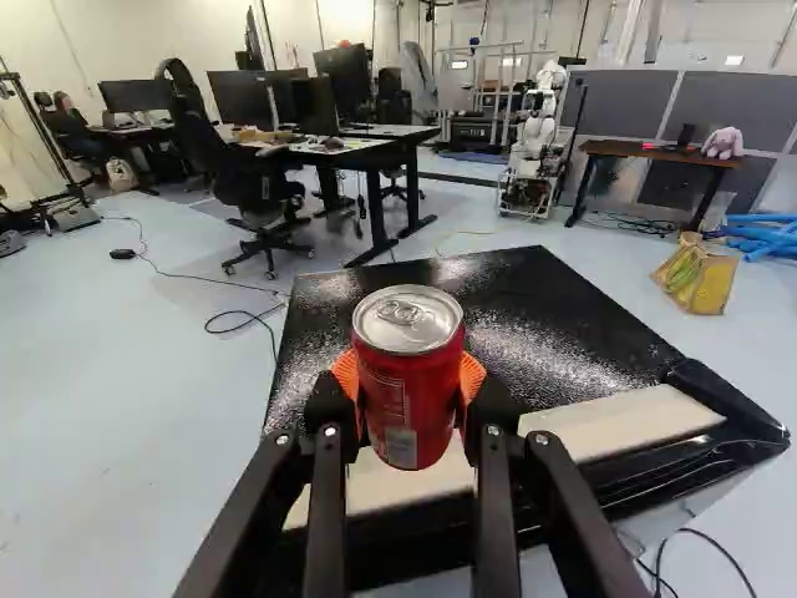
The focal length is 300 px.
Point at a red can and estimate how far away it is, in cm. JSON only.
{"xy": [407, 393], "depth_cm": 14.5}
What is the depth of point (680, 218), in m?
2.597
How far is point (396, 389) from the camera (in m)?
0.144
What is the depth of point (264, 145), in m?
1.937
